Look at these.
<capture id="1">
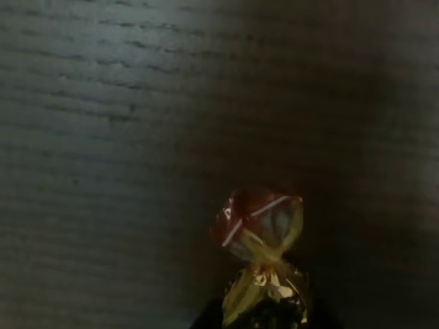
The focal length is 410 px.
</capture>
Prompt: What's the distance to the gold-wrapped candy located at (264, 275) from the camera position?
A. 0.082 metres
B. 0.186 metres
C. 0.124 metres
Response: A

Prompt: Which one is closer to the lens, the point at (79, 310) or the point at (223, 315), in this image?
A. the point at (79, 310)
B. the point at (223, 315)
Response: B

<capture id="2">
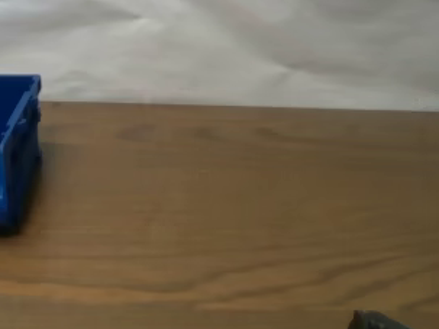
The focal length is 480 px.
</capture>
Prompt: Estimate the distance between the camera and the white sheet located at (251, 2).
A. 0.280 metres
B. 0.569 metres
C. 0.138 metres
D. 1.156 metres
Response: B

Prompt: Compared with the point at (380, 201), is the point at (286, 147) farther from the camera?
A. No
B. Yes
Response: B

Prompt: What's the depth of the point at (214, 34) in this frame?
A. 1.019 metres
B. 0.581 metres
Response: B

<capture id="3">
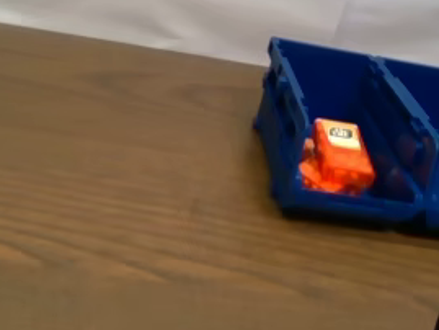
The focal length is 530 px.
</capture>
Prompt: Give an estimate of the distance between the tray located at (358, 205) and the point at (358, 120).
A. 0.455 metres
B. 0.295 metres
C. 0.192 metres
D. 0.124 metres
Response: D

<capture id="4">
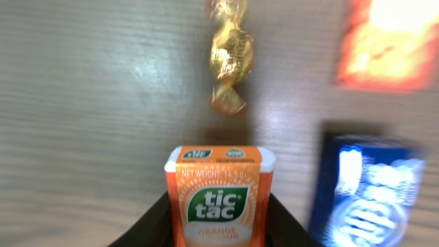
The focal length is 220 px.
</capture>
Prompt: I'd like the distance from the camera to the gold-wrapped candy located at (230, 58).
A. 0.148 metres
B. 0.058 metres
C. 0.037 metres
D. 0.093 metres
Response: D

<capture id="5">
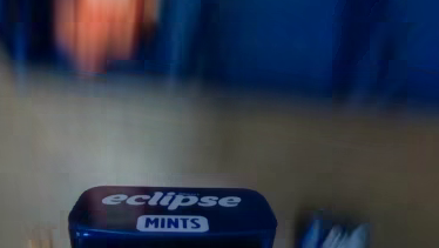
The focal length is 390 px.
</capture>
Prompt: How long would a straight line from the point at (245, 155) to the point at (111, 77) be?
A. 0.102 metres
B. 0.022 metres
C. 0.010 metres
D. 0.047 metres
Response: A

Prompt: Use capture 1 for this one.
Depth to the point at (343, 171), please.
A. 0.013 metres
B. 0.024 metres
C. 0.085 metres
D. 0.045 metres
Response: C

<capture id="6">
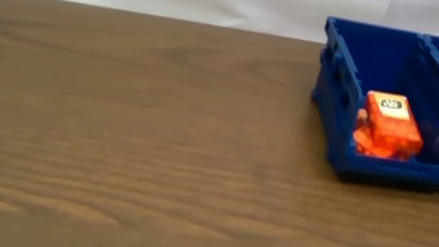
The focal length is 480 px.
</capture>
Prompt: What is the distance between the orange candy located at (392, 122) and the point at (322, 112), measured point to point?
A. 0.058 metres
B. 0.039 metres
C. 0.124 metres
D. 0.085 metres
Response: D

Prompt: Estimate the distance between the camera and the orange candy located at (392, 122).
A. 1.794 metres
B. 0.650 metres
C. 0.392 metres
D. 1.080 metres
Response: C

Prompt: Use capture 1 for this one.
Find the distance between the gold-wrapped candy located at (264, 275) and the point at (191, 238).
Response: 0.020 metres

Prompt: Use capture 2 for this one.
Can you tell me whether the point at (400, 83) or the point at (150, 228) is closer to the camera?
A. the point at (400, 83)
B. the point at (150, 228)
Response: B

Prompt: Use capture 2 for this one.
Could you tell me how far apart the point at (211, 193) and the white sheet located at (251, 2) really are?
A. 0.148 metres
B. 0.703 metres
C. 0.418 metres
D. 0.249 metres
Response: D

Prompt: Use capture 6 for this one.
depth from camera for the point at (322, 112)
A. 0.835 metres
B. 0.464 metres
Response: B

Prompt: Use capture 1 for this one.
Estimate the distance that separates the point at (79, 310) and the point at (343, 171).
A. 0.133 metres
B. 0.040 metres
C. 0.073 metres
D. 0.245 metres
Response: C

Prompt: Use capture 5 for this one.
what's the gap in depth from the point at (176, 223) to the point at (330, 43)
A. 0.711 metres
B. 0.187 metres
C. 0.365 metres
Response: B

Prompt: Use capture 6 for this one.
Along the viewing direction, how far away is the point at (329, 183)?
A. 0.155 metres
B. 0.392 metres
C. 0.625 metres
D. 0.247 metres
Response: B

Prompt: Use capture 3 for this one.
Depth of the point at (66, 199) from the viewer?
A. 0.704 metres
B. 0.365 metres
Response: B

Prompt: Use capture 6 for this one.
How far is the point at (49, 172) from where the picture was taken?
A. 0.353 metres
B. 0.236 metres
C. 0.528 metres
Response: A

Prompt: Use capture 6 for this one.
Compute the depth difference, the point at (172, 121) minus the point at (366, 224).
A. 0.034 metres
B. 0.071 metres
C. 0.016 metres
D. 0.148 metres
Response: B

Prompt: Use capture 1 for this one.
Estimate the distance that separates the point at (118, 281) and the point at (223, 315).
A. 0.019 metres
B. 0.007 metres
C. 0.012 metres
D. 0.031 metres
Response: D

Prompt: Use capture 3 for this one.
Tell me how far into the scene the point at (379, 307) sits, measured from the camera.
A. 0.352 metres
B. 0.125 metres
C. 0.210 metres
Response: A

